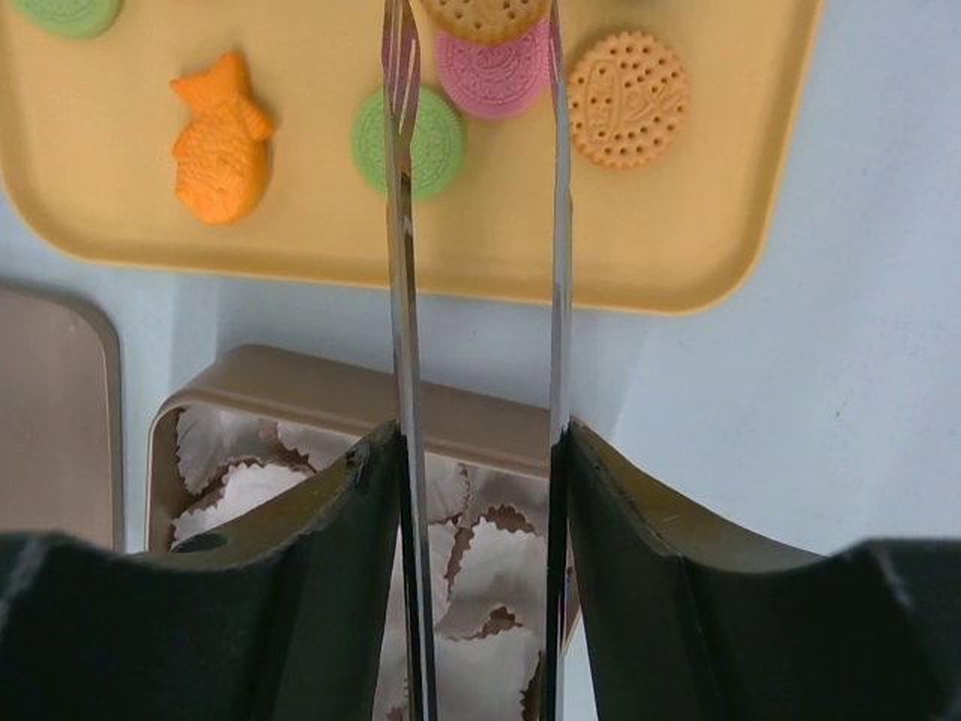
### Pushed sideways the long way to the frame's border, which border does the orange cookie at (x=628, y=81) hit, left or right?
left

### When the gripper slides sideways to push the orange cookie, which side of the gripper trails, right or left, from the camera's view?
left

